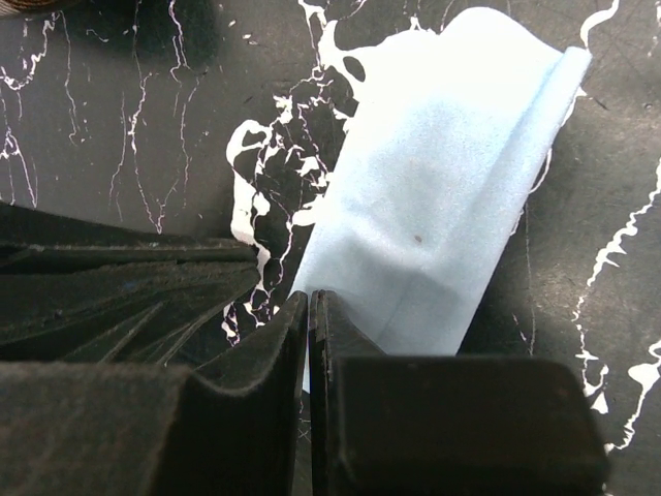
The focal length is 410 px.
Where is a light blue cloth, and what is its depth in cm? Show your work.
Location: (439, 164)
Opposite edges: (347, 137), (517, 216)
Span in pixels = √((517 − 347)² + (216 − 137)²) = 187 px
Real span ≈ 5.9 cm
Depth = focal length × real span ÷ span in pixels = 410 × 5.9 ÷ 187 = 12.9 cm
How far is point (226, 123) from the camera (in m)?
0.15
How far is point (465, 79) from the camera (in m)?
0.12
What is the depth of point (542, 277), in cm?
12.2
